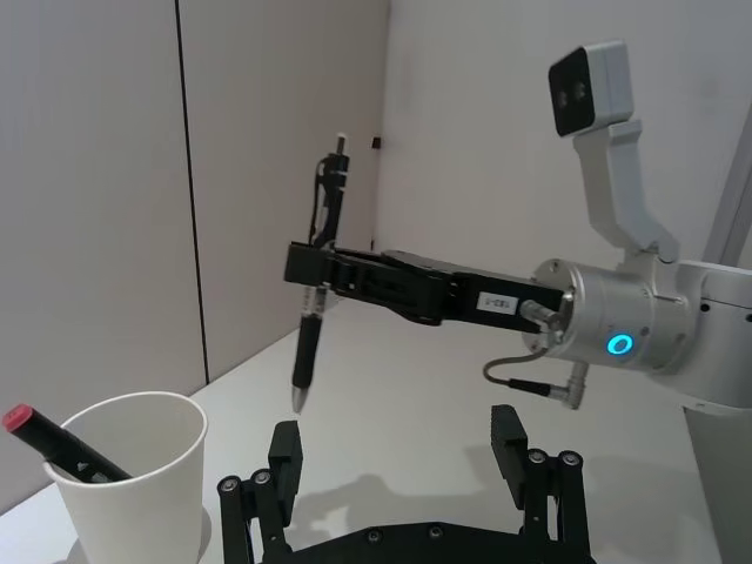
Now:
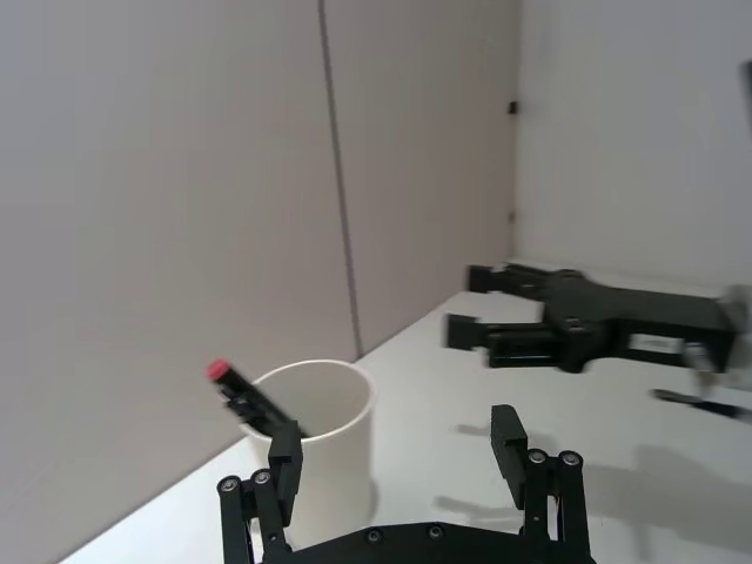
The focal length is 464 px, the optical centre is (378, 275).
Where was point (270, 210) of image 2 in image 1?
[109, 227]
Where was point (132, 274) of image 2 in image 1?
out of view
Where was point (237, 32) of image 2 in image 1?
[77, 34]
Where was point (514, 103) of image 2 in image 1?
[377, 139]
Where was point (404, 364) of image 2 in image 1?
[254, 389]
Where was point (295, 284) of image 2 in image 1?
[135, 306]
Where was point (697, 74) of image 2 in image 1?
[527, 134]
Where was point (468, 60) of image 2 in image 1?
[334, 93]
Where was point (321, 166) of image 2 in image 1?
[171, 184]
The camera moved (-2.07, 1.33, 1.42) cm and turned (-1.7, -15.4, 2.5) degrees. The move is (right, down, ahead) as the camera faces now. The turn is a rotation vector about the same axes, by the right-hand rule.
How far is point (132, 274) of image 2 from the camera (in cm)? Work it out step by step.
Match in image 1: out of view, so can't triangulate
Depth ~ 33.3 cm
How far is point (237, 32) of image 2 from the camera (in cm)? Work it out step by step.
Match in image 1: (77, 34)
Lens distortion: small
With the camera's turn undone = (77, 34) rotated by (1.7, 15.4, -2.5) degrees = (219, 57)
Parallax in y = 57 - 32 = 25 px
Pixels from centre = 57 - 275 = -218 px
Depth = (focal length * move down - pixels from centre * move ahead) / parallax = (464 * 1.33 - (-218) * 1.42) / 25 = (617.12 - (-309.56)) / 25 = 926.68 / 25 = 37.1 cm
